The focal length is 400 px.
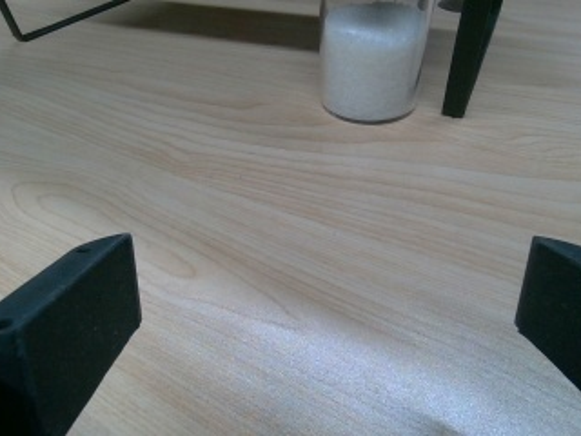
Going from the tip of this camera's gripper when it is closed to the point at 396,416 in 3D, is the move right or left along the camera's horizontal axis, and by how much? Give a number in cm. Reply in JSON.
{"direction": "right", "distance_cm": 3.3}

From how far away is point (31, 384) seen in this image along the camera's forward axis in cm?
5.7

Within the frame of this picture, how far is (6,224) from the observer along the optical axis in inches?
9.80

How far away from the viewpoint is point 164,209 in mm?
250

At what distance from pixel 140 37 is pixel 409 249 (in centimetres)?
43.2

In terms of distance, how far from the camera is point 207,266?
215 mm

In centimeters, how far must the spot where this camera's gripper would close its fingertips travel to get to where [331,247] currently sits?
10.9

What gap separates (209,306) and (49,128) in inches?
9.59

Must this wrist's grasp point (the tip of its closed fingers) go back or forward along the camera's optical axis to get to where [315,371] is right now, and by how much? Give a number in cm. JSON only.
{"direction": "forward", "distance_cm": 5.8}

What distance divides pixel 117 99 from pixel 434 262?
1.028ft

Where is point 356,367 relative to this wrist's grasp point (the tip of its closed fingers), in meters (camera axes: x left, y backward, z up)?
(-0.019, -0.058, -0.058)

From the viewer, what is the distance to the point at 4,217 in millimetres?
254

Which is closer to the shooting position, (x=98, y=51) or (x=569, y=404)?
(x=569, y=404)

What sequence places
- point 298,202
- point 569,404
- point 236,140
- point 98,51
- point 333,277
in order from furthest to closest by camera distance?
point 98,51
point 236,140
point 298,202
point 333,277
point 569,404

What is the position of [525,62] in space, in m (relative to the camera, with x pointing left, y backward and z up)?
(-0.225, -0.374, 0.149)

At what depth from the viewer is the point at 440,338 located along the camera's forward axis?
17.8 cm

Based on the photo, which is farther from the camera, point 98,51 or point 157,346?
point 98,51

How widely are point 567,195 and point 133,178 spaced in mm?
282

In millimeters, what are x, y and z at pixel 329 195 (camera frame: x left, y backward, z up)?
(-25, -252, 14)

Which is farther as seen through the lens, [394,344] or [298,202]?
[298,202]

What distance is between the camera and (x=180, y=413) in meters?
0.16

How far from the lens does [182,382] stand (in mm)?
170

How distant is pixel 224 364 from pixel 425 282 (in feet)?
0.35

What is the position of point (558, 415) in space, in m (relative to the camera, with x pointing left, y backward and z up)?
(-0.104, -0.152, -0.077)

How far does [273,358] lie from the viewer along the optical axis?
6.91 inches

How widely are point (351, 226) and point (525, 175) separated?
12.4cm

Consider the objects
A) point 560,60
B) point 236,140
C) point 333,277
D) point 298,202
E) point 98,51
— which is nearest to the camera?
point 333,277
